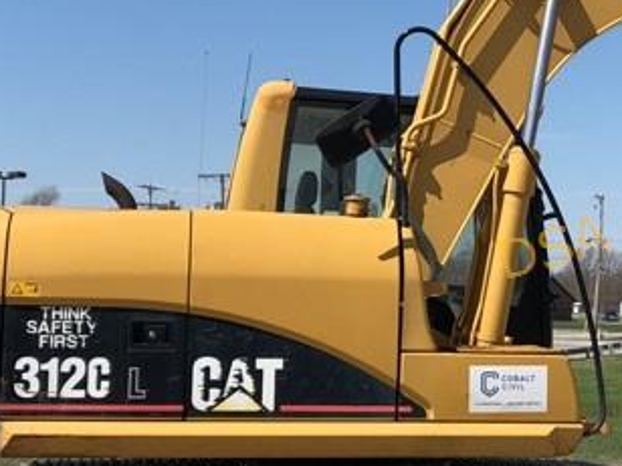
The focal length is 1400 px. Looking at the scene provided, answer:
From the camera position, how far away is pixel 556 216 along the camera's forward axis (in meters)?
7.46

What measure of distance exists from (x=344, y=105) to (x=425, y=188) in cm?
78

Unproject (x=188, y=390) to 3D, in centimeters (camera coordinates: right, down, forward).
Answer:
(-57, 76, 694)

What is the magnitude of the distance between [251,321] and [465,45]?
81.1 inches

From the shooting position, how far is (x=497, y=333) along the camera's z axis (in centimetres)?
717

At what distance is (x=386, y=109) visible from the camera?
7.72 m

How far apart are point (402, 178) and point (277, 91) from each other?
38.2 inches

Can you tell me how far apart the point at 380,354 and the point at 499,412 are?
2.19ft

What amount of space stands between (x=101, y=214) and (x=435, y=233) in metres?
1.71

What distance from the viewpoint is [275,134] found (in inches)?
312

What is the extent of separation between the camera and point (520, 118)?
7.70 m

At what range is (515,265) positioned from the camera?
7.31m

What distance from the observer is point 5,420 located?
6.98 meters

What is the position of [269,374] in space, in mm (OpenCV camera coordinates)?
(-189, 688, 6938)

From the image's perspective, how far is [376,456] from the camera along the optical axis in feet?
22.7

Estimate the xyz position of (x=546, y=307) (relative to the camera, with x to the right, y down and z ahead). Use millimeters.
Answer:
(1264, 403, 7460)

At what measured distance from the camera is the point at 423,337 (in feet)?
22.8

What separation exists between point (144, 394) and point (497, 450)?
174 centimetres
